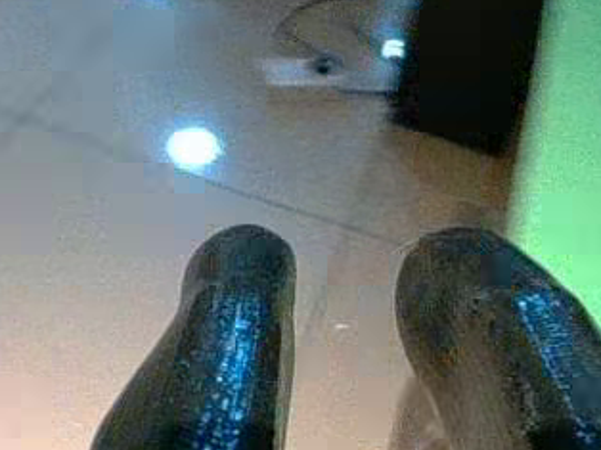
Quick check: how far is point [569, 343] from point [529, 366] in cm?
~0.5 centimetres.
Quick check: how far is point [466, 251] from point [2, 117] in cm?
~109.9 centimetres.
Quick check: how far is point [121, 412] from point [251, 383] in cm?
~1.2 centimetres.
Estimate the camera's range to point [569, 343]. Report lengths in cm.
~7.1 centimetres.
Depth estimate for point [121, 412], please. Report lengths in cm.
~6.7 centimetres.
